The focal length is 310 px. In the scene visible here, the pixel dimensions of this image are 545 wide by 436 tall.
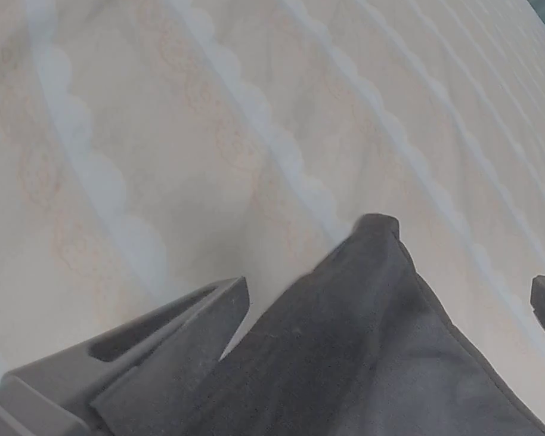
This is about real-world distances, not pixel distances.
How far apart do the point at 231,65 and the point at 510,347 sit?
0.257 m

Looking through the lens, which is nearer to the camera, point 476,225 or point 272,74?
point 272,74

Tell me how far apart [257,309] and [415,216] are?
0.348 feet

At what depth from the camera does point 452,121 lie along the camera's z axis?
0.694 feet

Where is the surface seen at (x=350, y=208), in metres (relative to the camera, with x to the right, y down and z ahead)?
(0.040, -0.004, 0.160)

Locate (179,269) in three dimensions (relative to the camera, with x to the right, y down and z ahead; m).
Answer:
(-0.037, 0.020, 0.128)

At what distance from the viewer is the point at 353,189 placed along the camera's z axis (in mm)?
163

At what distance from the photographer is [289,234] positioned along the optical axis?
0.146 m

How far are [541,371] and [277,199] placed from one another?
0.245 metres

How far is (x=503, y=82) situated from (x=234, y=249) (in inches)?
14.39

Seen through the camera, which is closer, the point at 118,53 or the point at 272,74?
the point at 118,53

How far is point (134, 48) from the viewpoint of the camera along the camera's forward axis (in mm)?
137

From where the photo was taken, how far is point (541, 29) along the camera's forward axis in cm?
49.3

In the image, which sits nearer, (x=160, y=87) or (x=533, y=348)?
(x=160, y=87)

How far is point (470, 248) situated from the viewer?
0.185 meters

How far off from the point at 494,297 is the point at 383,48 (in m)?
0.206

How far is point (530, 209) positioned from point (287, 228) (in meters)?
0.246

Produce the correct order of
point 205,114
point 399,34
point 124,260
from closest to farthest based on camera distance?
point 124,260
point 205,114
point 399,34

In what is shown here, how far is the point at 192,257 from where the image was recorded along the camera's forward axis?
13.1 cm

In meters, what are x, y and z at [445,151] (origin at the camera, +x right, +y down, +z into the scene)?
(0.125, -0.045, 0.198)

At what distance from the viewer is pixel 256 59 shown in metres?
0.160

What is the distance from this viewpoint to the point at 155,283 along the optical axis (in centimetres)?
12.4

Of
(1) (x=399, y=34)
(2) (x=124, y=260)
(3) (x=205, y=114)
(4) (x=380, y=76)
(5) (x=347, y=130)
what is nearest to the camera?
(2) (x=124, y=260)
